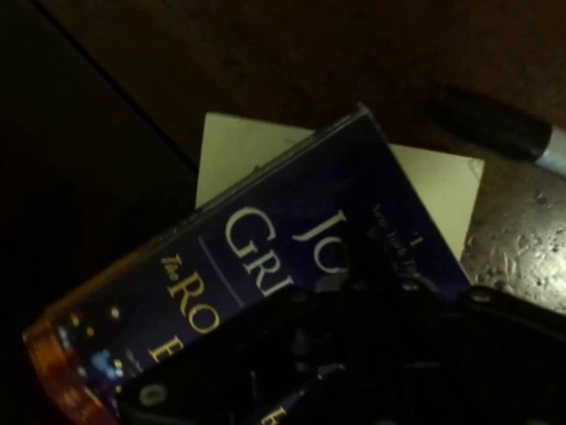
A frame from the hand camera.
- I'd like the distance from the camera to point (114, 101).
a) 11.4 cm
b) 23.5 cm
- b
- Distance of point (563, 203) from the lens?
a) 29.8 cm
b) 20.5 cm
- b
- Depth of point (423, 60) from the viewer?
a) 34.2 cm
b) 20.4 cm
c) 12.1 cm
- b
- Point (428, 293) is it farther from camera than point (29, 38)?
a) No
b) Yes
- a
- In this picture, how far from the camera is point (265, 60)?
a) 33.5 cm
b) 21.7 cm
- b
